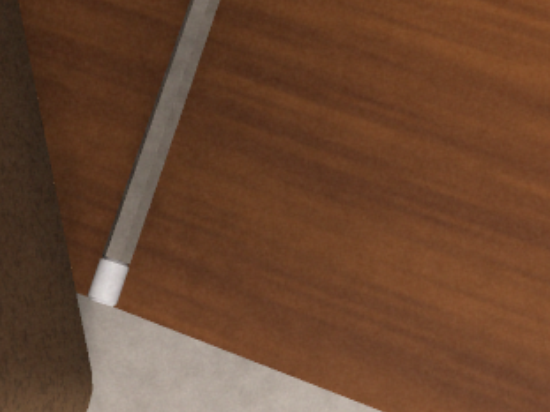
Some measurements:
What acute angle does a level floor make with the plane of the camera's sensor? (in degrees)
11
